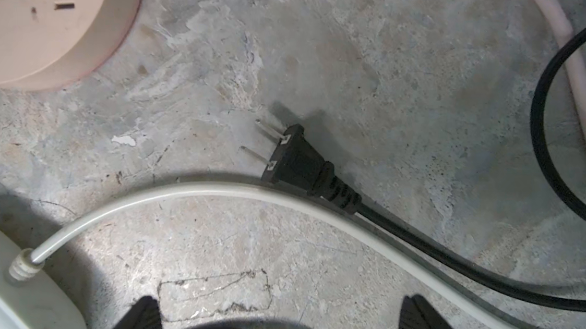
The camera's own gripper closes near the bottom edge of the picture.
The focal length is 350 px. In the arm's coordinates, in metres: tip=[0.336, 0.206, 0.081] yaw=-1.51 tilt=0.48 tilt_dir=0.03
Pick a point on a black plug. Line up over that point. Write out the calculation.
Black plug: pixel (300, 169)
Where the gripper would land: (271, 231)
Offset right in the picture ≈ 0.013 m
Offset up in the picture ≈ 0.030 m
Picture right, in the arm's axes = (cos(yaw), sin(yaw)) = (cos(-1.51), sin(-1.51)) = (0.061, -0.998)
Picture up, in the arm's axes = (-sin(yaw), cos(yaw)) = (0.998, 0.061)
Move = offset right · picture right + offset up · picture up = 0.013 · (0.061, -0.998) + 0.030 · (0.998, 0.061) = (0.031, -0.011) m
Target = tip + move = (0.336, 0.206) + (0.031, -0.011) = (0.367, 0.195) m
Distance to move = √(0.031² + (-0.011)²) = 0.033 m
Lined up to begin with (within 0.02 m)? 0.033 ≥ 0.02, so no
